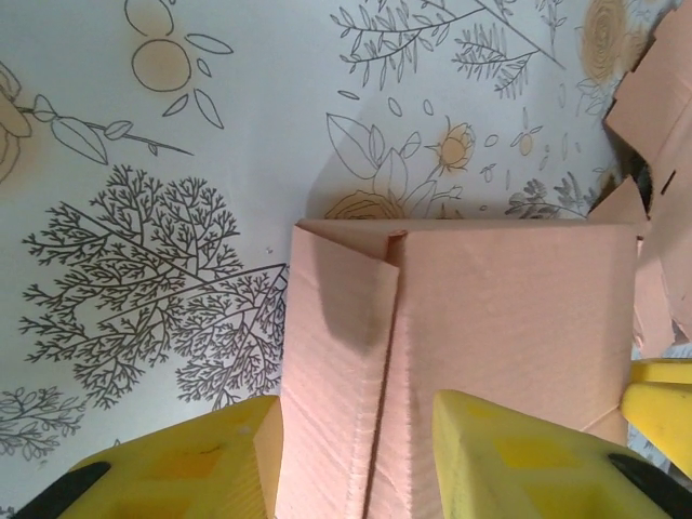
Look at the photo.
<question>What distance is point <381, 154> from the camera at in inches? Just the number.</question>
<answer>5.4</answer>
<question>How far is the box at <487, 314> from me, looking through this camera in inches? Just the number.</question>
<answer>4.7</answer>
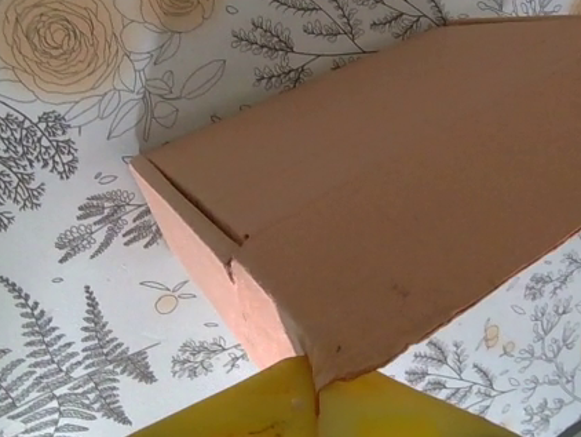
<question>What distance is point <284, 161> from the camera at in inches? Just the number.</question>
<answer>5.6</answer>
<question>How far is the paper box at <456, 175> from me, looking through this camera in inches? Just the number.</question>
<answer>4.5</answer>
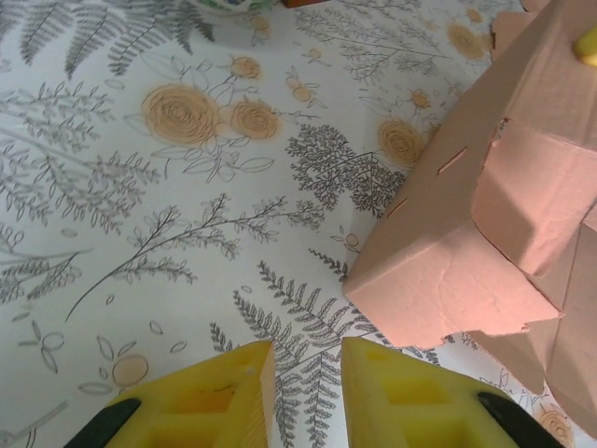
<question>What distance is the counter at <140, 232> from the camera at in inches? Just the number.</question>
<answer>6.5</answer>
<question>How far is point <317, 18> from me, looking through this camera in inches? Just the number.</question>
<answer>10.8</answer>
